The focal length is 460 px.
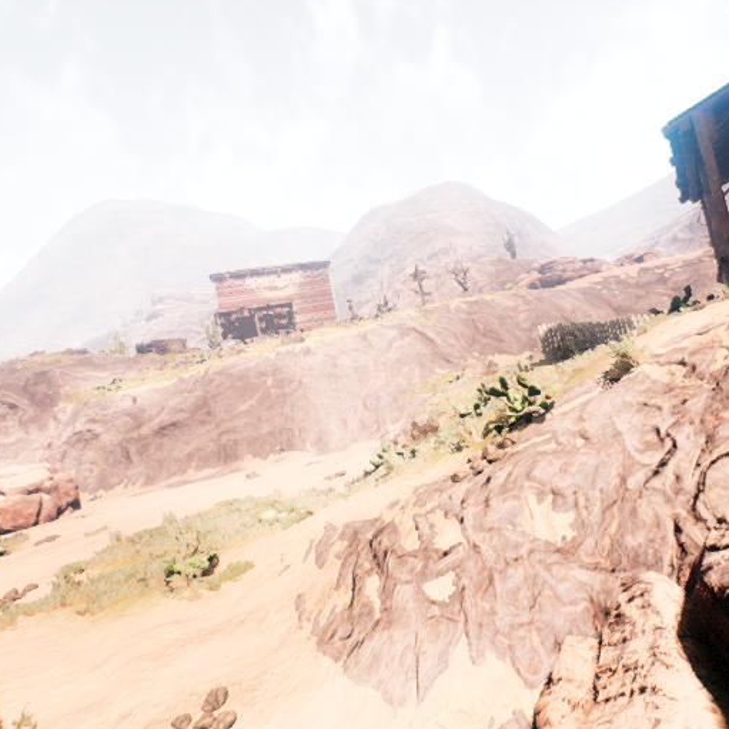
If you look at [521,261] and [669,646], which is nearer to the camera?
[669,646]

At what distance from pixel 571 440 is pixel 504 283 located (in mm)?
49314

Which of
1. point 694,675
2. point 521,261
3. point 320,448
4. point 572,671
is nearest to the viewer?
point 694,675

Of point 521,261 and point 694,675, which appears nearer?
point 694,675

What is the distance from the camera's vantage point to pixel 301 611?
4974 millimetres

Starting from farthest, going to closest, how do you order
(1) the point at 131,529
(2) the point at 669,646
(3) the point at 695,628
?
(1) the point at 131,529
(3) the point at 695,628
(2) the point at 669,646

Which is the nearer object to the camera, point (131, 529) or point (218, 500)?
point (131, 529)

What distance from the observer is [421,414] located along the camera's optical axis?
462 inches

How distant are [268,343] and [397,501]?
25.9 meters

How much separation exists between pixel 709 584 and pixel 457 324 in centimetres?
2406

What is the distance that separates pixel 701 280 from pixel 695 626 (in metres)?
33.1

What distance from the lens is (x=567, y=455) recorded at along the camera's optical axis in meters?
3.89

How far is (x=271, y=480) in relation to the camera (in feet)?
48.6

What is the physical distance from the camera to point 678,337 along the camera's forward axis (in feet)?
13.7

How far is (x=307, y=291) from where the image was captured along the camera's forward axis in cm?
4112

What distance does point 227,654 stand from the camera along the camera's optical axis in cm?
464

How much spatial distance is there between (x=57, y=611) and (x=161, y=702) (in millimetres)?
3861

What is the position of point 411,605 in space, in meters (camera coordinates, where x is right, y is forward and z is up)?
(0.39, 3.77, -1.95)

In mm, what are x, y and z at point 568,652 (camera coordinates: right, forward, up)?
(1179, 2618, -1650)

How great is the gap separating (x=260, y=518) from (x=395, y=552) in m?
5.40

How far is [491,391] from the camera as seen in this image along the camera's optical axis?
573cm

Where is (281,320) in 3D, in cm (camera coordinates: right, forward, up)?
(-714, 4048, 398)

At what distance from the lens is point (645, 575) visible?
262cm
